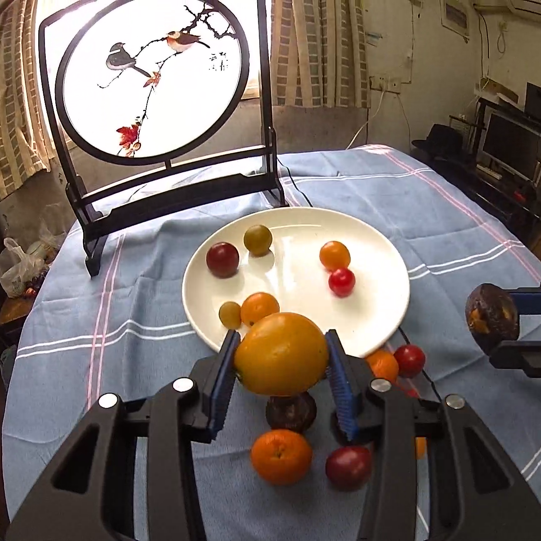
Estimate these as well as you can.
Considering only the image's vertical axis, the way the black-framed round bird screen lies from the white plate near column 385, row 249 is up.
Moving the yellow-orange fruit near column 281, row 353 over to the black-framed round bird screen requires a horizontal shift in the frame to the left.
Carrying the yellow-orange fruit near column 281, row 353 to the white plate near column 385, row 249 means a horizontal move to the right in the frame.
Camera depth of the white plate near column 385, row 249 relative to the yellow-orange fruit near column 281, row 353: farther.
